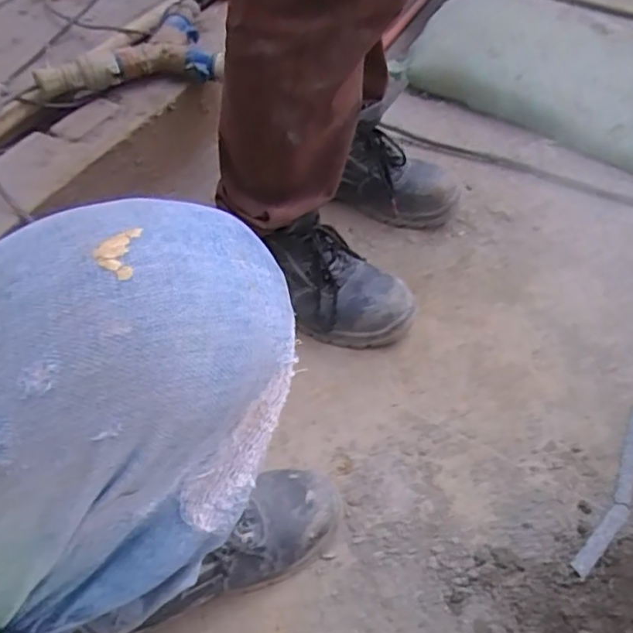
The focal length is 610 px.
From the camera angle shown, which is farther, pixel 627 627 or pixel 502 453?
pixel 502 453

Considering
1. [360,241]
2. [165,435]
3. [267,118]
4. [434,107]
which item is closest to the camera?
[165,435]

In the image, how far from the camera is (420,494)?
68.0 centimetres

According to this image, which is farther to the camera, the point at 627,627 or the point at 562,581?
the point at 562,581

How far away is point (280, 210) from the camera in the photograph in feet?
2.26

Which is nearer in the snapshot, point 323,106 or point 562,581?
point 323,106

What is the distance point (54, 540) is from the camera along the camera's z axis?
0.22 metres

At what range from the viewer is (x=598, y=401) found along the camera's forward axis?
73.5 cm

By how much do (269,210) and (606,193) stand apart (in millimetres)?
577

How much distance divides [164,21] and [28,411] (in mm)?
998

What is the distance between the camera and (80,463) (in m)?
0.21

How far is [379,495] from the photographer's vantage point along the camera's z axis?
0.68m

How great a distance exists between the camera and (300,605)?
61.7 centimetres

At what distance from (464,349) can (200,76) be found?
2.049 feet

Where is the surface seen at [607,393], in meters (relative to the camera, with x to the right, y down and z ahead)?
(0.356, 0.093, 0.740)

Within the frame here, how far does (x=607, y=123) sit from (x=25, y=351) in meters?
1.01

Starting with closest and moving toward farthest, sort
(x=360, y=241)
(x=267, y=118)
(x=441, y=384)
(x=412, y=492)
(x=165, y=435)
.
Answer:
(x=165, y=435) < (x=267, y=118) < (x=412, y=492) < (x=441, y=384) < (x=360, y=241)

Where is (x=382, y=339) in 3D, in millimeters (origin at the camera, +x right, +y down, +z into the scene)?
(84, 28, 771)

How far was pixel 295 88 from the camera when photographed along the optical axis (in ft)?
1.82

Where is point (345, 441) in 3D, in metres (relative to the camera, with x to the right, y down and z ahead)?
(0.035, 0.145, 0.719)

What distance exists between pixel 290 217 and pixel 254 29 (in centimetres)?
21.8

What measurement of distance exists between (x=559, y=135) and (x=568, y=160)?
45 mm

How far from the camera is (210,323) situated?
0.20m
